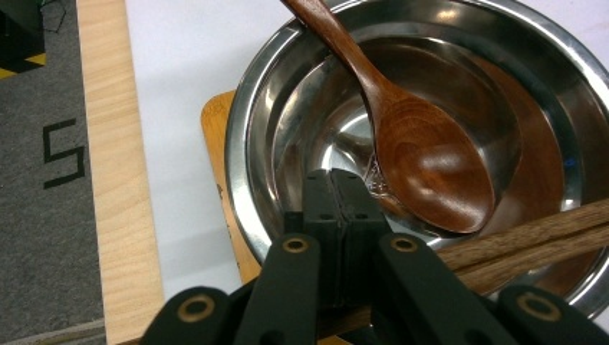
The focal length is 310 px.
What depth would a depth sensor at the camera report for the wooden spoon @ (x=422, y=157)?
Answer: 131 millimetres
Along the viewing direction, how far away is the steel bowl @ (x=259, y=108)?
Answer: 116 millimetres
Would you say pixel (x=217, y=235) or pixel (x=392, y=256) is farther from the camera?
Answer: pixel (x=217, y=235)
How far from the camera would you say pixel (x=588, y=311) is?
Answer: 87 millimetres
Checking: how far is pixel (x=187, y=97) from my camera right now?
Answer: 173 millimetres
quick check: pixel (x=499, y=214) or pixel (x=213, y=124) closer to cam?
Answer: pixel (x=499, y=214)
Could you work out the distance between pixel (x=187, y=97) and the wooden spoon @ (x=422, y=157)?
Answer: 127 millimetres
